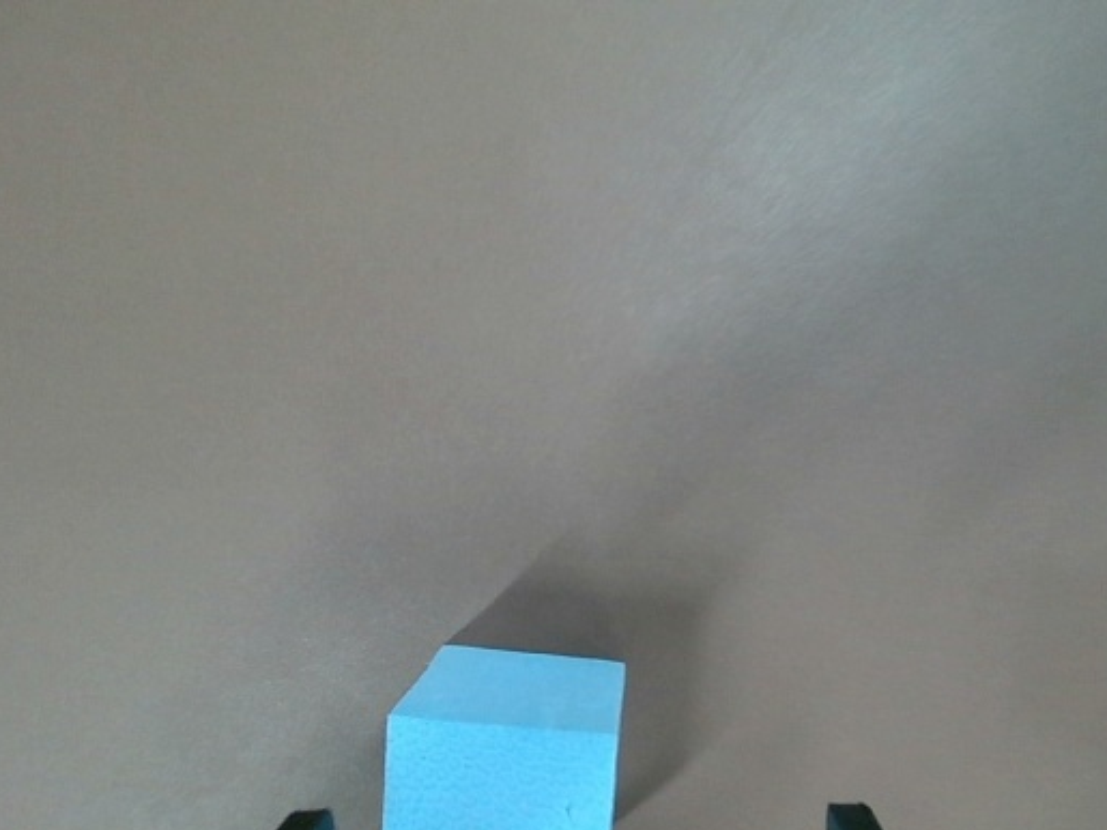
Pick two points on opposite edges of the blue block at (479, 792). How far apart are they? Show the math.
Physical size ~ 5.9 cm
Opposite edges: (386, 783), (612, 805)
Apparent size = sqrt((612 - 386)**2 + (805 - 783)**2) = 227 px
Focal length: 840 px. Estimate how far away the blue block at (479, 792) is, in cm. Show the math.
Distance = focal length * physical size / apparent size = 840 * 5.9 / 227 = 21.8 cm
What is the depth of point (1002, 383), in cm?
25.6
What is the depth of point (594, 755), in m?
0.21
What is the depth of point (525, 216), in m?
0.25
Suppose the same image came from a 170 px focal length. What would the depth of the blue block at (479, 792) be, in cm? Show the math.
Distance = focal length * physical size / apparent size = 170 * 5.9 / 227 = 4.4 cm
